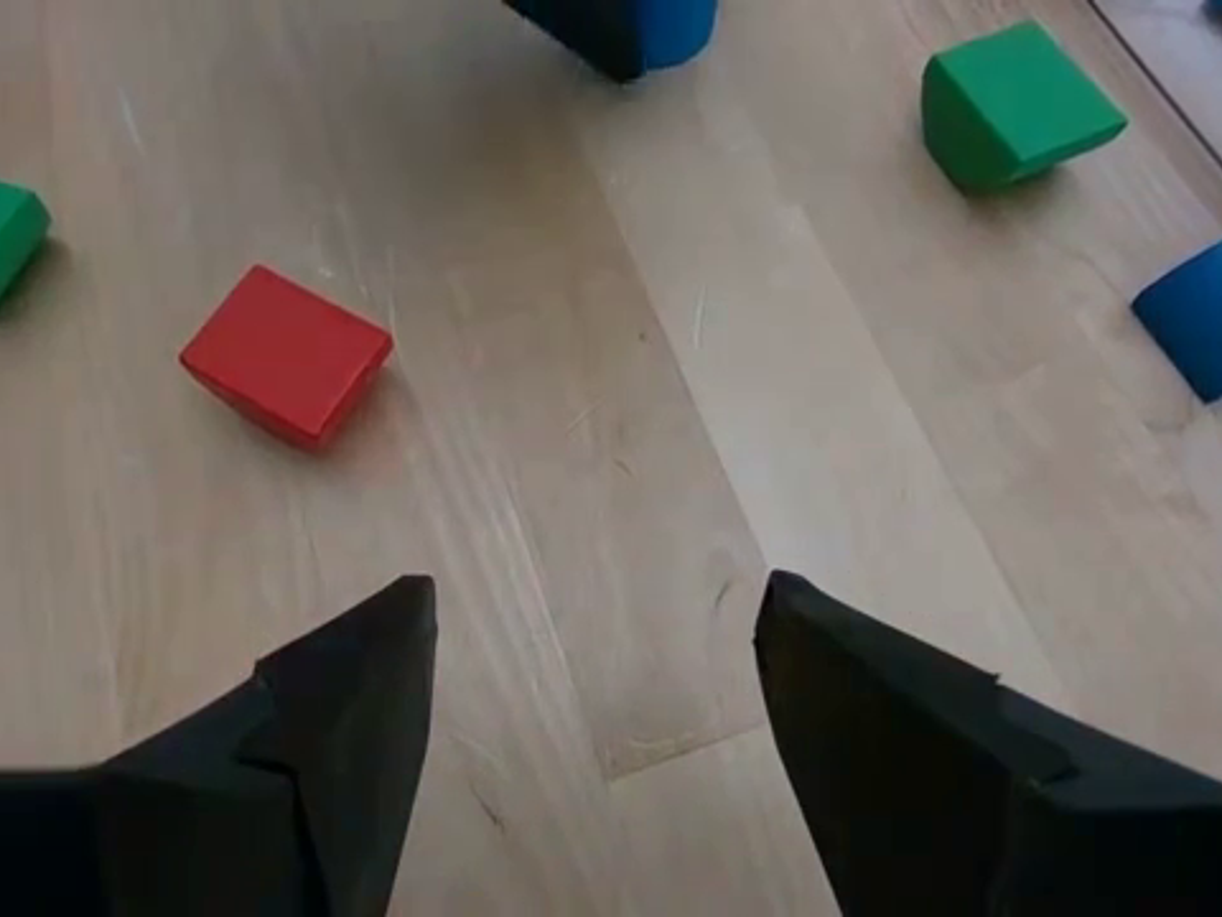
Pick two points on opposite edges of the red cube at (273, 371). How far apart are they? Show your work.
Actual span ≈ 3.0 cm
Edge pixels: (247, 413), (319, 299)
Span in the image = √((319 − 247)² + (413 − 299)²) = 135 px
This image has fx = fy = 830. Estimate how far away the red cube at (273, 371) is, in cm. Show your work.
Depth = focal length × actual span / span in the image = 830 × 3.0 / 135 = 18.4 cm
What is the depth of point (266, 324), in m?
0.185
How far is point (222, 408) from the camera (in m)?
0.201
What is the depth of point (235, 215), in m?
0.223
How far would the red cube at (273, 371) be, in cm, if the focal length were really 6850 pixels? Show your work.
Depth = focal length × actual span / span in the image = 6850 × 3.0 / 135 = 152.2 cm
